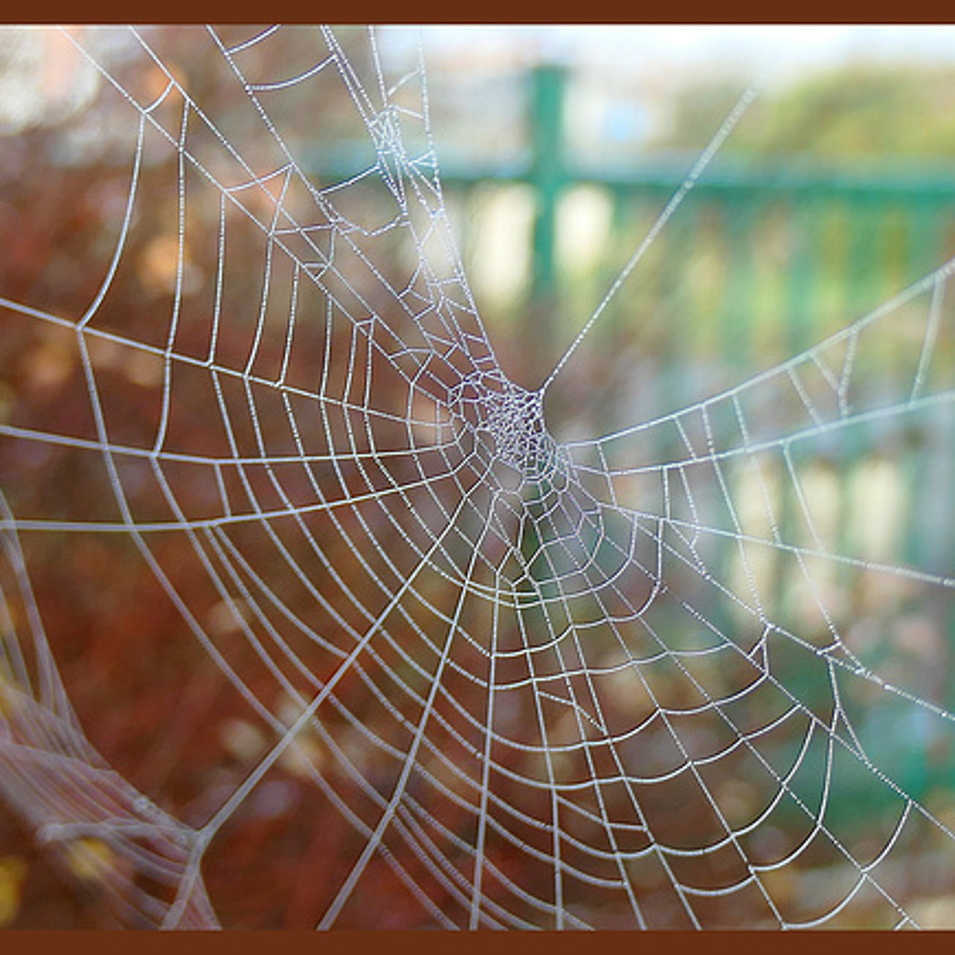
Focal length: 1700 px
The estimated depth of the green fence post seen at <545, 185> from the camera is 3.0 m.
